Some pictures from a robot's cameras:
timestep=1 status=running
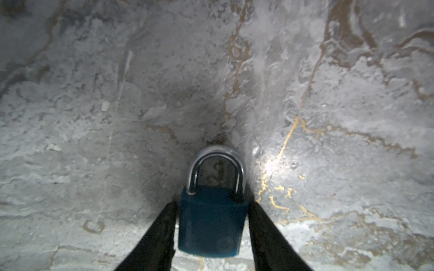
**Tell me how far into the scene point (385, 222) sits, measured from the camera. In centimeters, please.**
9.7 cm

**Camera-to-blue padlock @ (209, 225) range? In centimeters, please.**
8.1 cm

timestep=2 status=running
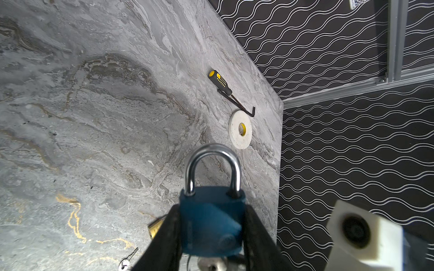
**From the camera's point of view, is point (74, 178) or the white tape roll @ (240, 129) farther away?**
the white tape roll @ (240, 129)

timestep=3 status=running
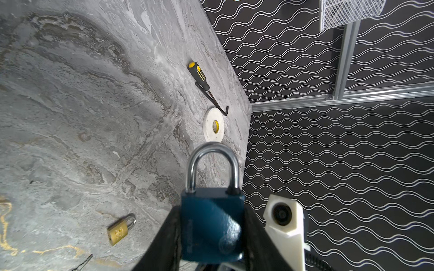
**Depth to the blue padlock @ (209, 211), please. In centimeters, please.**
8.2 cm

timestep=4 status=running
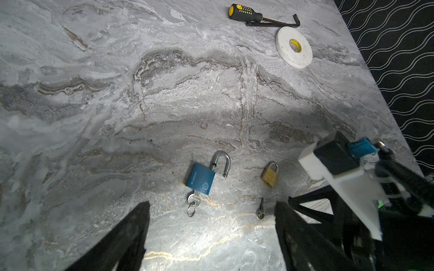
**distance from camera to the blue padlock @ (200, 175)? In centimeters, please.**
23.1 cm

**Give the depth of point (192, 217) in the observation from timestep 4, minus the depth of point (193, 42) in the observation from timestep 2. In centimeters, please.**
-17.9 cm

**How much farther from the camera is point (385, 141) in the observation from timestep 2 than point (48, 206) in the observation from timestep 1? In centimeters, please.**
43.0 cm

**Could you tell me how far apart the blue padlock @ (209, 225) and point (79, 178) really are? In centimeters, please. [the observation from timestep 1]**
8.2 cm

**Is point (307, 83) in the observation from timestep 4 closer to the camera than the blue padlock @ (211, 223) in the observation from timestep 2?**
no

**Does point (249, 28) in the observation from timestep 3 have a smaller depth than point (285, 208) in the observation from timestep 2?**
yes

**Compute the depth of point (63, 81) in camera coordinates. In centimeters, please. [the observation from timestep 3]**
19.6 cm

